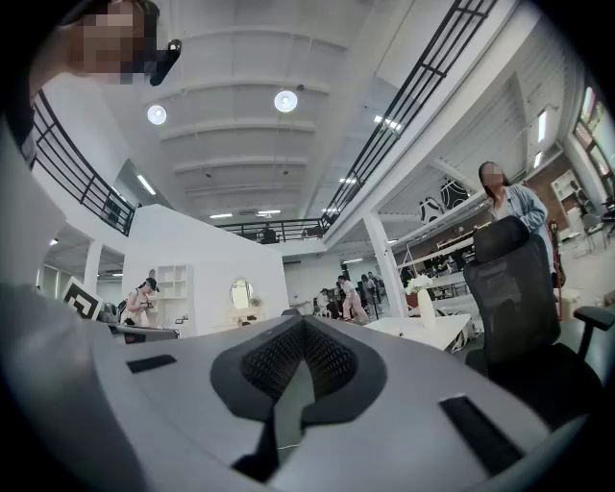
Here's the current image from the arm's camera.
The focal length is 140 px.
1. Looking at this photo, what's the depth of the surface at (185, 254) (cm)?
259.6 cm
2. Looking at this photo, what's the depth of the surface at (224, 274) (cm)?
266.9 cm
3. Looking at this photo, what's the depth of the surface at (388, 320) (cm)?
92.9 cm
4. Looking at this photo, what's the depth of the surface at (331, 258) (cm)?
594.9 cm
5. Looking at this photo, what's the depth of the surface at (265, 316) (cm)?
255.4 cm
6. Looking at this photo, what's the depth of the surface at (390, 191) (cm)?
214.9 cm
